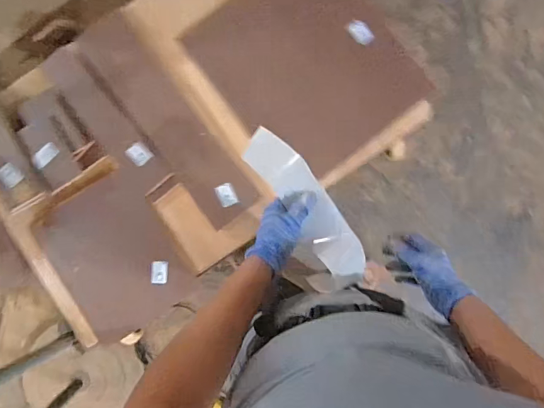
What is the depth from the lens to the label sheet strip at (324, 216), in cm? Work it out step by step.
Edge pixels: (259, 126), (361, 274)
Real size across the line of sight ≈ 24.8 cm
Apparent size = sqrt((361 - 259)^2 + (274 - 126)^2) = 180 px
Focal length ≈ 400 px
Depth = focal length * real size / apparent size = 400 * 24.8 / 180 = 55.1 cm
